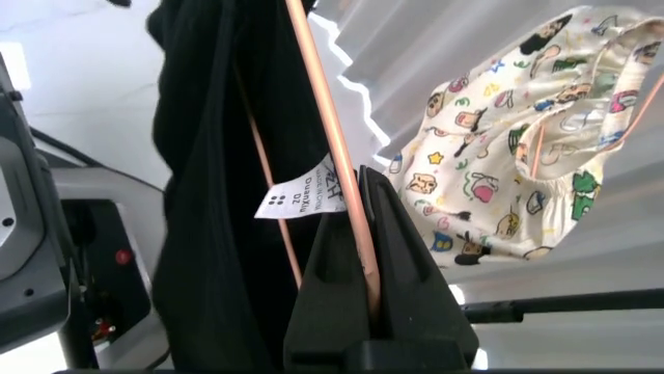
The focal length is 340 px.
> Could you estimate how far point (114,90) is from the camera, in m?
1.023 m
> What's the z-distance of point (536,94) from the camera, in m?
0.415 m
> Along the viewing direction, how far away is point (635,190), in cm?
75.9 cm
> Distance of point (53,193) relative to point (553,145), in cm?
52.9 cm
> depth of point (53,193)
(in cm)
32.0 cm
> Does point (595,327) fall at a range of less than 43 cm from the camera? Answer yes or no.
no
